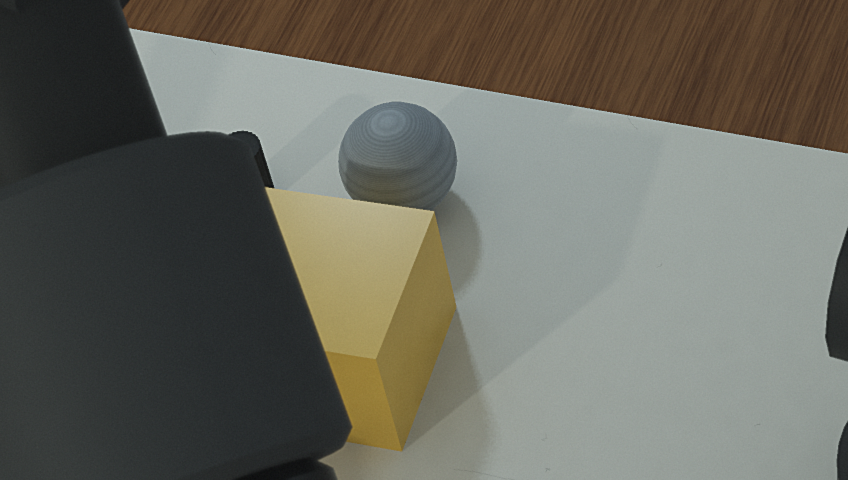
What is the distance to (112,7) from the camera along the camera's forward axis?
1.609 feet

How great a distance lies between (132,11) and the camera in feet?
6.148

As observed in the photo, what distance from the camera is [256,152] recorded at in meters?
0.850

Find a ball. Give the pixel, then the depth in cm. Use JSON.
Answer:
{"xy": [398, 157], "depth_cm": 82.3}

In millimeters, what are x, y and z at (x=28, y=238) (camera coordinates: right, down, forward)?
(-77, 0, 455)

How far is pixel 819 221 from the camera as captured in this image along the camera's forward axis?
825 millimetres

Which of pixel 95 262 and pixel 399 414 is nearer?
pixel 95 262

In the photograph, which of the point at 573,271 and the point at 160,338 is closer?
the point at 160,338

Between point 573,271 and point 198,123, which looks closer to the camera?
point 573,271

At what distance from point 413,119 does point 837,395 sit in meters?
0.177

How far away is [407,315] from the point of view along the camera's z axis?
0.774 m

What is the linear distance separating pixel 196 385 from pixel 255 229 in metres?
0.038

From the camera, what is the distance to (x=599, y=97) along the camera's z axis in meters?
1.735

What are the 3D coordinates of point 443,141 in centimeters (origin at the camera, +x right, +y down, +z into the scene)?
(0.7, -3.5, 83.3)

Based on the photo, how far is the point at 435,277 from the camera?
0.797m

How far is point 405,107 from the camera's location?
83.5 centimetres

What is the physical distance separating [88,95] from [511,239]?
0.379m

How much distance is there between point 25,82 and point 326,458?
1.110 feet
